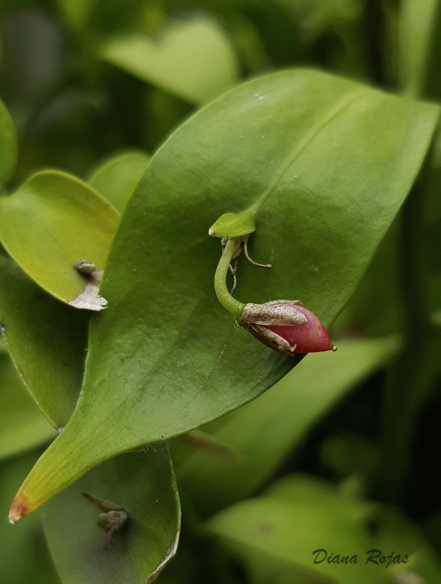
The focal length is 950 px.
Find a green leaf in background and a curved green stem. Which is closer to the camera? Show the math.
Green leaf in background: at (273, 424), depth ~ 18.4 cm
Curved green stem: at (222, 282), depth ~ 12.1 cm
Depths: 12.1 < 18.4
Answer: curved green stem
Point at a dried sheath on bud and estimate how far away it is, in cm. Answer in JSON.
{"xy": [286, 327], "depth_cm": 11.7}
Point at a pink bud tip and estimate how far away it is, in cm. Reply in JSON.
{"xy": [304, 333], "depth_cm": 11.7}
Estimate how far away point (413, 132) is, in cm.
14.0
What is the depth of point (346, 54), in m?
0.256
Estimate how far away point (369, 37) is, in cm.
24.4
